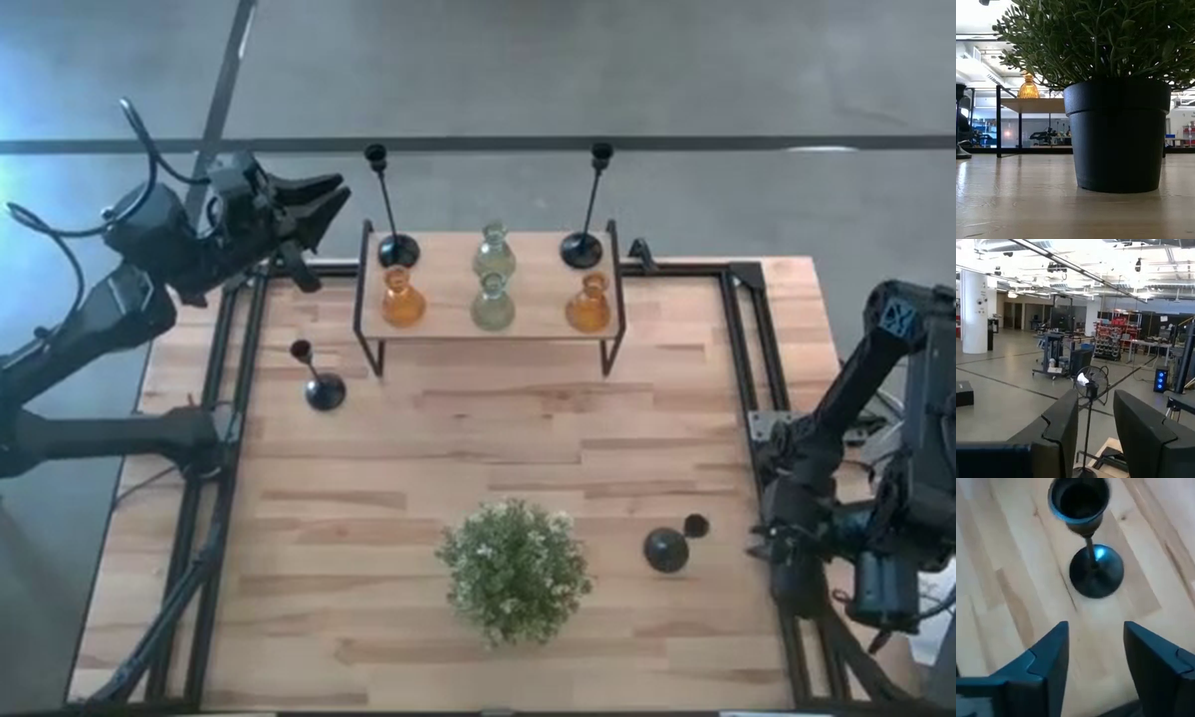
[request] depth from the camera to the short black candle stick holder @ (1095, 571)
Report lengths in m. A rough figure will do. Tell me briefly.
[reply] Estimated at 0.27 meters.
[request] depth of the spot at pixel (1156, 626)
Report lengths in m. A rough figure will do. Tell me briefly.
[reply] Estimated at 0.26 meters.
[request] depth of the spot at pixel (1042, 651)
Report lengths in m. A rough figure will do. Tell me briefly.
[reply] Estimated at 0.07 meters.
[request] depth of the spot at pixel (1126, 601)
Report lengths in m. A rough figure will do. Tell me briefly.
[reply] Estimated at 0.27 meters.
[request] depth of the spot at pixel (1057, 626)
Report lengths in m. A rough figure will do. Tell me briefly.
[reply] Estimated at 0.10 meters.
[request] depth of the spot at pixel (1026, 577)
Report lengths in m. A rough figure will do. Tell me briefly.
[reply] Estimated at 0.30 meters.
